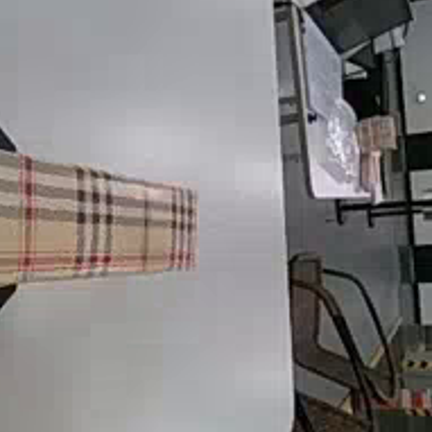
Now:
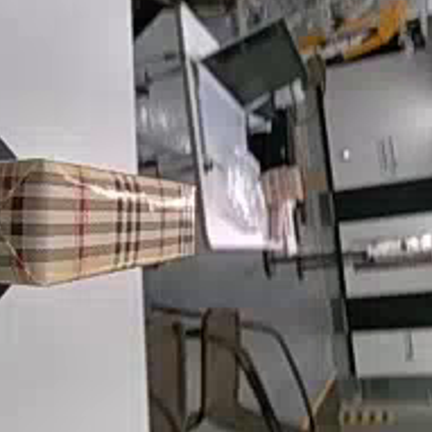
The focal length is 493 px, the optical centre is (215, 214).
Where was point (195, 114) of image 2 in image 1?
[300, 63]
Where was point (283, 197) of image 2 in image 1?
[375, 146]
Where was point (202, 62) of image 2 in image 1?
[306, 9]
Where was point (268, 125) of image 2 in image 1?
[363, 73]
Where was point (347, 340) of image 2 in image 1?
[413, 287]
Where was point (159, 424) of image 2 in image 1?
hidden
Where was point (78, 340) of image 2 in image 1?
[246, 286]
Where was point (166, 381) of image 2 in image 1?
hidden
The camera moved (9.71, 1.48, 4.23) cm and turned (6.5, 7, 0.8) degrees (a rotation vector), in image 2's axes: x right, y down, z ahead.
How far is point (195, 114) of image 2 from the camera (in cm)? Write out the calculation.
Match in image 1: (300, 63)
Lens distortion: small
Without the rotation = (300, 63) rotated by (-6.5, -7, -0.8) degrees = (236, 123)
Disparity in x = 236 − 195 = 41 px
Pixels from centre = 236 − 215 = 21 px
Depth = (focal length × move right − pixels from centre × move ahead) / disparity = (493 × 9.71 − 21 × 4.23) / 41 = (4787.03 − 88.83) / 41 = 4698.2 / 41 = 114.6 cm
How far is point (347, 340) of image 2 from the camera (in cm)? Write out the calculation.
Match in image 1: (413, 287)
Lens distortion: small
Without the rotation = (413, 287) rotated by (-6.5, -7, -0.8) degrees = (351, 339)
Disparity in x = 351 − 347 = 4 px, too small to triangulate
Depth ≈ 959.0 cm
